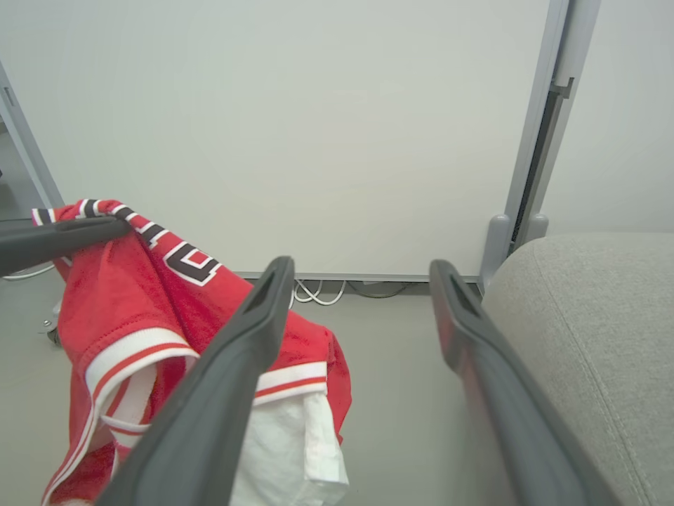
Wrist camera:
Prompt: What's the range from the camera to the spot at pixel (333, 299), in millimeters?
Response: Roughly 852 millimeters.

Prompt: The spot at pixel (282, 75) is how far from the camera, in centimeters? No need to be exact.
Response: Roughly 58 centimeters.

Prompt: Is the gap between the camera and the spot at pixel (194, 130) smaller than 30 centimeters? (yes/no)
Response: No.

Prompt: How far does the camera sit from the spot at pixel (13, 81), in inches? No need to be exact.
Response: Roughly 25 inches.

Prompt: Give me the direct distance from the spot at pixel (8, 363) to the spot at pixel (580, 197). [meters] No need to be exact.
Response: Roughly 1.23 meters.

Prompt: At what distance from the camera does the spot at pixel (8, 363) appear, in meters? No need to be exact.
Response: Roughly 0.75 meters.

